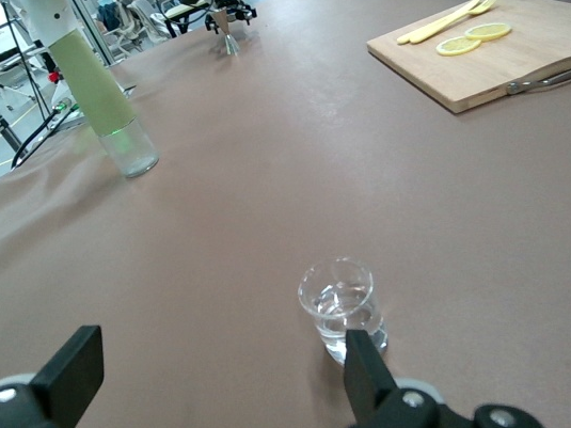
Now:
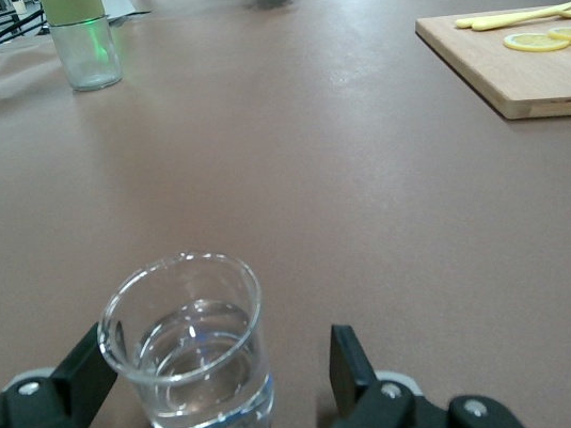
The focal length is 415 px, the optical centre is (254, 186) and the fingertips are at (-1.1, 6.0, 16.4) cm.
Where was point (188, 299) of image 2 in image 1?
[334, 281]
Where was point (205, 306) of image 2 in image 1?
[342, 285]
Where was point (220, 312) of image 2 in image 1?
[350, 286]
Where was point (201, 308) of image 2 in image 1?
[340, 286]
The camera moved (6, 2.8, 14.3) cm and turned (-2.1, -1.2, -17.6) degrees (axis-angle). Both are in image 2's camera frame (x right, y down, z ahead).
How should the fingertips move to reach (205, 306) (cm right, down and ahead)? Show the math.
Match in image 1: (342, 285)
Lens distortion: small
Without the rotation = (342, 285) rotated by (2.1, 1.2, 17.6) degrees = (319, 293)
Shift in x = 319 - 205 = 114 px
Pixels from centre = 319 - 254 = 65 px
Depth = (focal length × move right - pixels from centre × move ahead) / shift = (415 × 6 - 65 × 14.3) / 114 = (2490 - 929.5) / 114 = 1560.5 / 114 = 13.7 cm
Right of the camera = (x - centre x) × depth / focal length = (205 - 254) × 13.7 / 415 = -1.6 cm
Down from the camera = (y - centre y) × depth / focal length = (306 - 186) × 13.7 / 415 = 4.0 cm
Offset = (right, down, depth) - fingertips = (-1.6, 4.0, 13.7) - (-1.1, 6.0, 16.4) = (-0.5, -2.0, -2.7) cm
Would closing now pinch that exact spot? no
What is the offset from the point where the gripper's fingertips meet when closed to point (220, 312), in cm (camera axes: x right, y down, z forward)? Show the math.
Match in image 1: (350, 286)
Lens distortion: small
Without the rotation = (350, 286) rotated by (2.1, 1.2, 17.6) degrees = (326, 296)
Shift in x = 326 - 220 = 106 px
Pixels from centre = 326 - 254 = 72 px
Depth = (focal length × move right - pixels from centre × move ahead) / shift = (415 × 6 - 72 × 14.3) / 106 = (2490 - 1029.6) / 106 = 1460.4 / 106 = 13.8 cm
Right of the camera = (x - centre x) × depth / focal length = (220 - 254) × 13.8 / 415 = -1.1 cm
Down from the camera = (y - centre y) × depth / focal length = (312 - 186) × 13.8 / 415 = 4.2 cm
Offset = (right, down, depth) - fingertips = (-1.1, 4.2, 13.8) - (-1.1, 6.0, 16.4) = (0.0, -1.8, -2.6) cm
Would closing now pinch that exact spot? no
